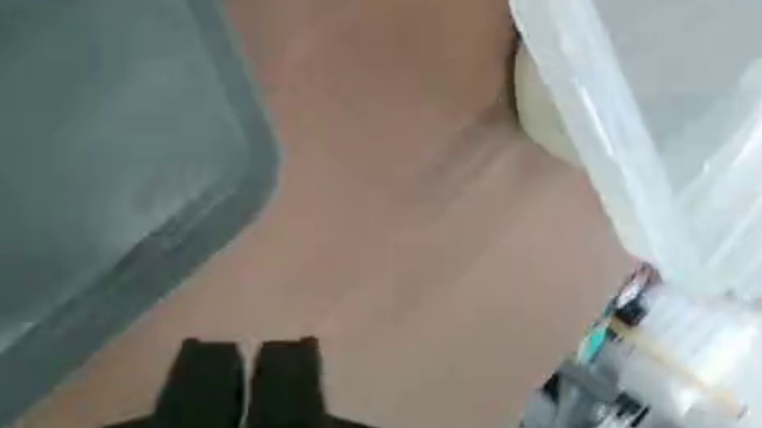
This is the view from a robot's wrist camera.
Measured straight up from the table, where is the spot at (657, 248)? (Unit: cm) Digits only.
15.4
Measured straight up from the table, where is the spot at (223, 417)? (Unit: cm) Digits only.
14.7
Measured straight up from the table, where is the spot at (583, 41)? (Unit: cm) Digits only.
12.5
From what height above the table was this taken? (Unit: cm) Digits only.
21.3
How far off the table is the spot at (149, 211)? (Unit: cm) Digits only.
0.0
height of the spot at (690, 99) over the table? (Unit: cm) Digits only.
11.4
